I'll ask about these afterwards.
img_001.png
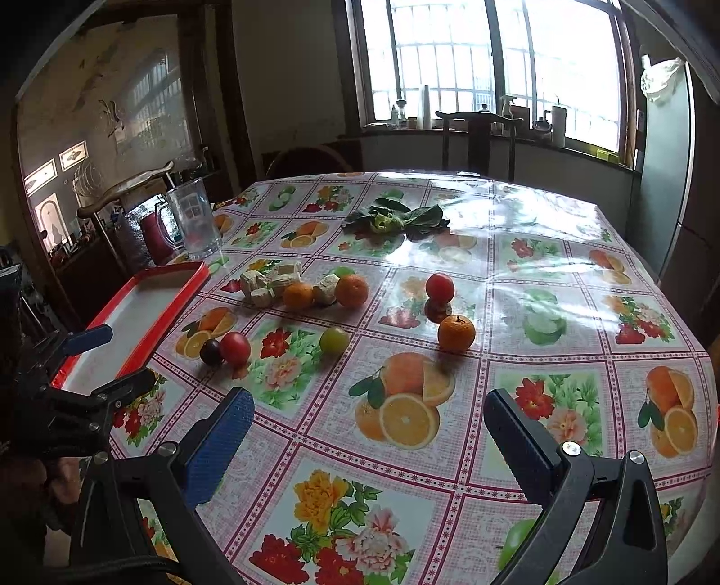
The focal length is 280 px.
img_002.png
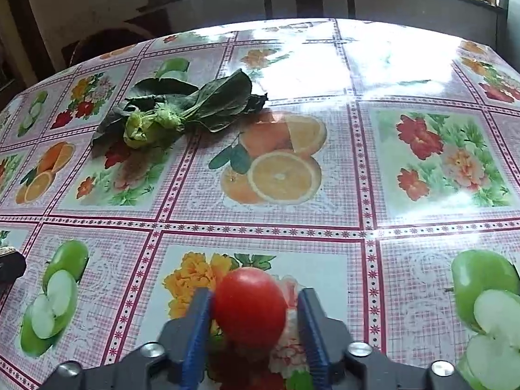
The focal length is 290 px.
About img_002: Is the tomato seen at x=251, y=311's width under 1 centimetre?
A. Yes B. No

B

